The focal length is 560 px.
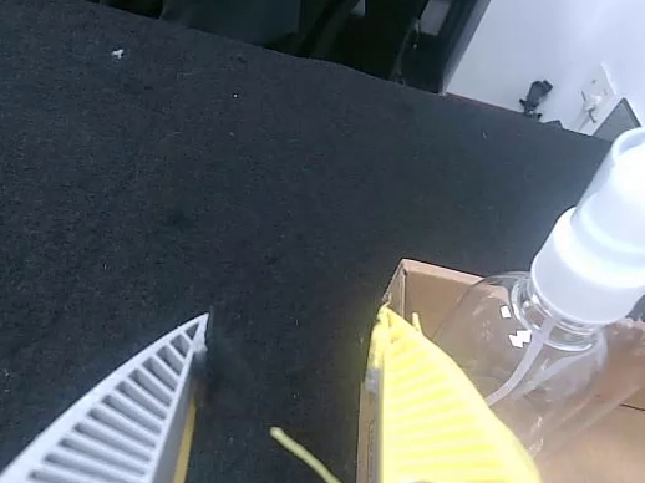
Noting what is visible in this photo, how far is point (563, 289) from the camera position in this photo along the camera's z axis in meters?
0.140

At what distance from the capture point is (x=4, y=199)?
0.249 meters

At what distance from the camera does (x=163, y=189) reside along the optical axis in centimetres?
28.1

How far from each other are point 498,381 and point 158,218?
0.170 meters

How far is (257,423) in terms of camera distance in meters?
0.213

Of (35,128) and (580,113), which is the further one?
(580,113)

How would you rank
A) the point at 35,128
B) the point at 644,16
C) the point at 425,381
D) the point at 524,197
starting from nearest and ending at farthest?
1. the point at 425,381
2. the point at 35,128
3. the point at 524,197
4. the point at 644,16

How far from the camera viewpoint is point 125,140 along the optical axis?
0.297 metres

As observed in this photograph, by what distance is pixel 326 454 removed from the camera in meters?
0.213

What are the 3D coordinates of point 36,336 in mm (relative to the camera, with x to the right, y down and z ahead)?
(-110, 37, 211)

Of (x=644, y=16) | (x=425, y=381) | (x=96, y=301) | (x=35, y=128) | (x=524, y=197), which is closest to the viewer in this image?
(x=425, y=381)

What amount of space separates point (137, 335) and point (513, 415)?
0.142 meters

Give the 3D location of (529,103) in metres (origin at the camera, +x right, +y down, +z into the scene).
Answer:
(0.521, -0.347, 1.484)

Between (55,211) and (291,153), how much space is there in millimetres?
134

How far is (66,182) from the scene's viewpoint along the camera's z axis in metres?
0.266

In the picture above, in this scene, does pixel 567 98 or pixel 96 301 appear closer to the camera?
pixel 96 301

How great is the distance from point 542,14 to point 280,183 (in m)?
1.293

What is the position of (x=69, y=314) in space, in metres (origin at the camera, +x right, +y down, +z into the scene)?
(-0.102, 0.029, 0.221)

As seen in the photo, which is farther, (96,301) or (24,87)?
(24,87)

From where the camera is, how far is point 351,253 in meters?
0.289

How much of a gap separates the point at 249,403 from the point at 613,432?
0.517ft

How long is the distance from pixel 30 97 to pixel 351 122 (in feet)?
0.619

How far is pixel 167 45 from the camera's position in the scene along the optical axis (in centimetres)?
36.8
